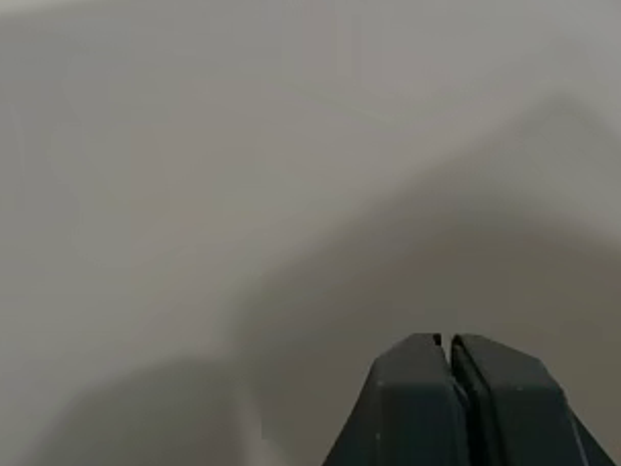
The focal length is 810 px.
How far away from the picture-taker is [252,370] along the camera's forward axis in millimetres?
123

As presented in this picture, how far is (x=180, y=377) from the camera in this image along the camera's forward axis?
0.385ft

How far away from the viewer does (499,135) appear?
0.209m

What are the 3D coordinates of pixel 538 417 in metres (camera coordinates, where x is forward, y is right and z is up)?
(0.070, 0.020, -0.017)

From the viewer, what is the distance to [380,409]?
0.235 ft

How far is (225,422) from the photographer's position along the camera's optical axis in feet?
0.376

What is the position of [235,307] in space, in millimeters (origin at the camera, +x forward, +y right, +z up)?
(131, -12, -12)

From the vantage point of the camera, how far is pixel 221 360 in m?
0.122

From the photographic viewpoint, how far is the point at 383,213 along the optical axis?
16.8 cm

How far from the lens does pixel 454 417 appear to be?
7.0cm

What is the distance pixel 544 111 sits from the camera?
0.227 meters
